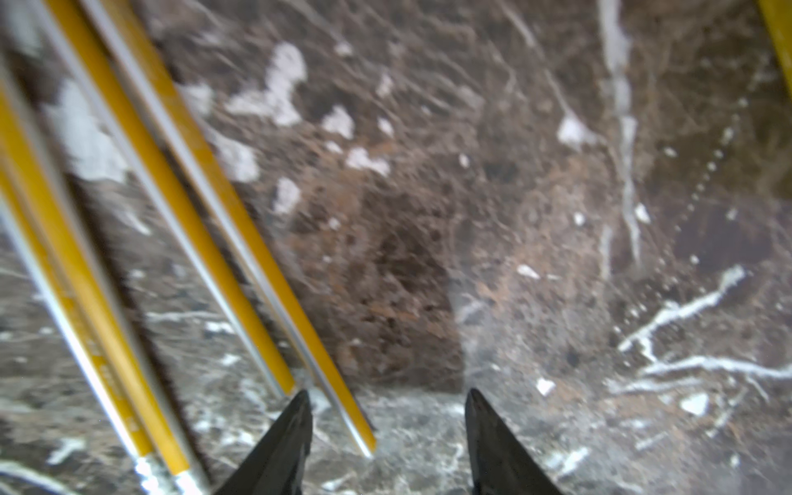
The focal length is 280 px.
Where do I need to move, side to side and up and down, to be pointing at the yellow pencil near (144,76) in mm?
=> 53 millimetres to the left / 92 millimetres up
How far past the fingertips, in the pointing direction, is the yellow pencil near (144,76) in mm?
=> ~8 millimetres
